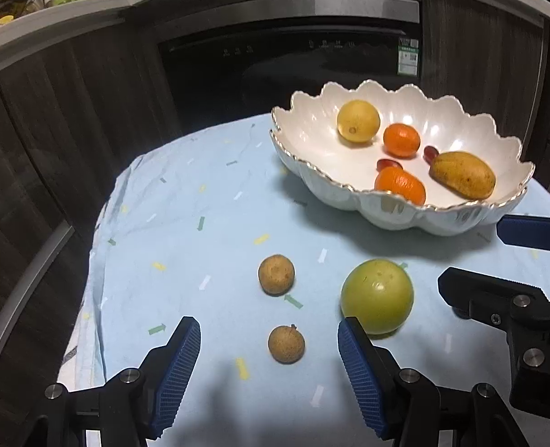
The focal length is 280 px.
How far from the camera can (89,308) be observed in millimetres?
190

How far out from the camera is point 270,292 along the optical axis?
19.0cm

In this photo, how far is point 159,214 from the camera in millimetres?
275

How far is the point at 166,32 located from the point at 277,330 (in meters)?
0.666

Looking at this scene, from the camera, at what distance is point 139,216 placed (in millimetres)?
276

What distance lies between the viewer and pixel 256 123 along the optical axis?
16.73 inches

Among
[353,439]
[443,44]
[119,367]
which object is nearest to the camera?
[353,439]

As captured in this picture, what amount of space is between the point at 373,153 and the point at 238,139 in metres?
0.188

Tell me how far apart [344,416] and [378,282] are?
0.081 metres

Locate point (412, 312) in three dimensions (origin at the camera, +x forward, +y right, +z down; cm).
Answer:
(16.9, 9.7, 6.0)

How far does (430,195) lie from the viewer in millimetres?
249

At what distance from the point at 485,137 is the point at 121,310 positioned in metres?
0.428

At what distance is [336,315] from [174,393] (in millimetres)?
127

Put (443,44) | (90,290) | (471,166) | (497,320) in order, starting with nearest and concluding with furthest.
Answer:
(497,320), (90,290), (471,166), (443,44)

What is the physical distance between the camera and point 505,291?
76 mm

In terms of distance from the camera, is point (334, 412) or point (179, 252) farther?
point (179, 252)

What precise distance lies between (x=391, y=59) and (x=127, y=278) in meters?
0.587

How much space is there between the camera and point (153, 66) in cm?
56.1

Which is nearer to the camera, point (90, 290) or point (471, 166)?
point (90, 290)

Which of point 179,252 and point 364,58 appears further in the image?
point 364,58

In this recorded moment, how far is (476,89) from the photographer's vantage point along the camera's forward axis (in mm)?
436

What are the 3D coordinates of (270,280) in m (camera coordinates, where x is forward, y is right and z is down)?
(0.186, -0.003, 0.038)

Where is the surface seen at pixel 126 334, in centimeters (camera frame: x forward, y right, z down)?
(17.4, -11.1, 8.0)
